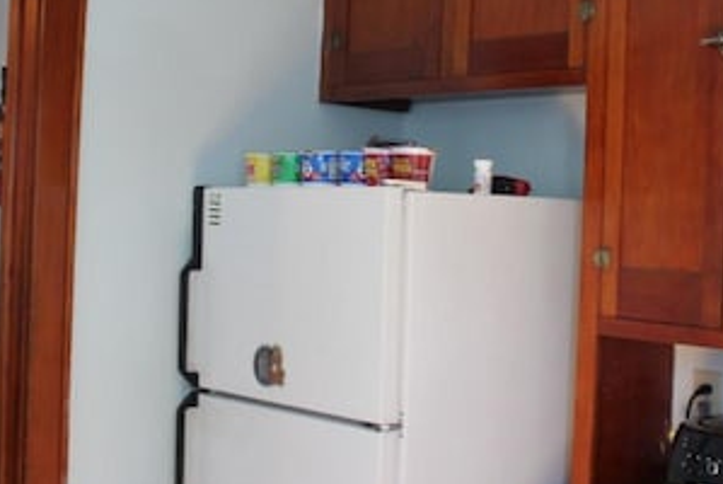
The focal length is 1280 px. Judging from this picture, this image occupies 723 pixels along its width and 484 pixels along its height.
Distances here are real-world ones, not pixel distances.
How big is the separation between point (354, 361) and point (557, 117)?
0.91 m

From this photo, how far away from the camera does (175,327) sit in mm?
3119

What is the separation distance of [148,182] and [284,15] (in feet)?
1.95

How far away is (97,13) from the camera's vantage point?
2982mm

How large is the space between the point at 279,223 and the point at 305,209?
10 cm

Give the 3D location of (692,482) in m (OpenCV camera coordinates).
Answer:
(0.64, 0.46, 2.46)

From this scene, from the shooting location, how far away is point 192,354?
308 cm

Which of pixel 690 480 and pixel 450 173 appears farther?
pixel 450 173

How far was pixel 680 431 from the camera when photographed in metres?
2.55

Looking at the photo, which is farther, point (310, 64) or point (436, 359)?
point (310, 64)

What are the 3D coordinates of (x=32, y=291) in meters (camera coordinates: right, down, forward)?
(-0.74, 0.11, 2.91)

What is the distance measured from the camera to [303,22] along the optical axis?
3359mm

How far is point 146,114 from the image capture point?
3.07 m

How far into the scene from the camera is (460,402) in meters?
2.66

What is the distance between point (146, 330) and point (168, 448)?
294mm

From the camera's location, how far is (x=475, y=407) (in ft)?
8.82

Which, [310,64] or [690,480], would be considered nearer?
[690,480]

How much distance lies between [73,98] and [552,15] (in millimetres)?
1101

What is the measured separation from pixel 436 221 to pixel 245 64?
0.87 metres

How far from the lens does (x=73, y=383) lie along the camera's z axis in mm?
2968

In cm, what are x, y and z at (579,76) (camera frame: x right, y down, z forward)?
(47, -36, 273)
